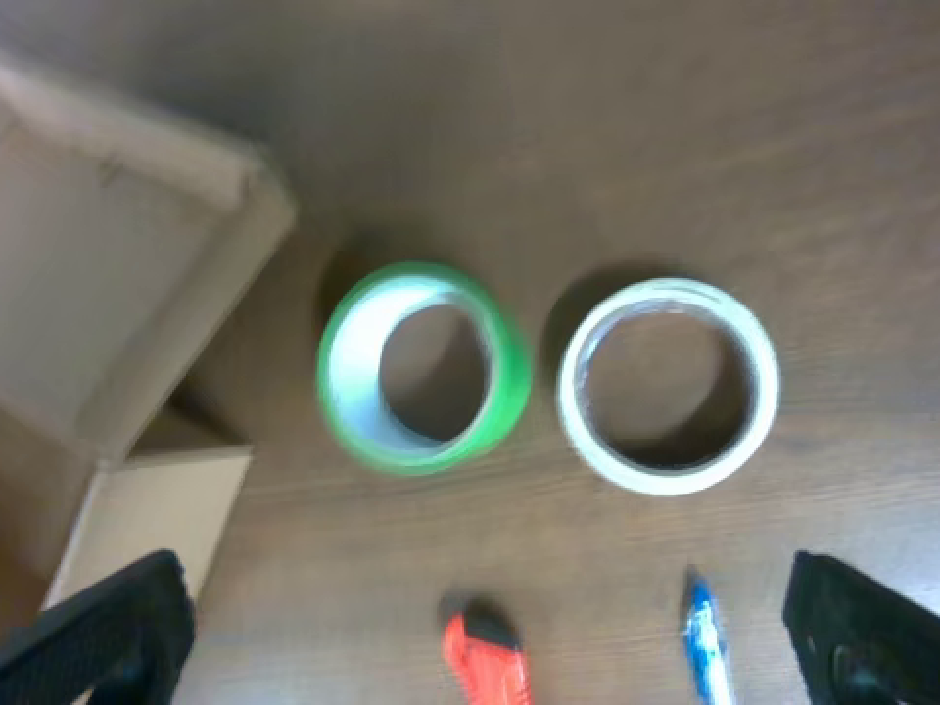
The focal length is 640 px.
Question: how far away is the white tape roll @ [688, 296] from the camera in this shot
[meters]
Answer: The white tape roll @ [688, 296] sits 0.279 m from the camera.

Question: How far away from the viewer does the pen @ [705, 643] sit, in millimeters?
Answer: The pen @ [705, 643] appears at a camera distance of 284 mm.

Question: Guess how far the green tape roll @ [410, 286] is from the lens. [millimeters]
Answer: Looking through the camera, the green tape roll @ [410, 286] is about 295 mm away.

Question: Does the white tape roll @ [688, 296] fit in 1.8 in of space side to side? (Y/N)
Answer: N

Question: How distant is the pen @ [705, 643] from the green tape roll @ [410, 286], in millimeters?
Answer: The distance separating the green tape roll @ [410, 286] and the pen @ [705, 643] is roughly 210 mm.

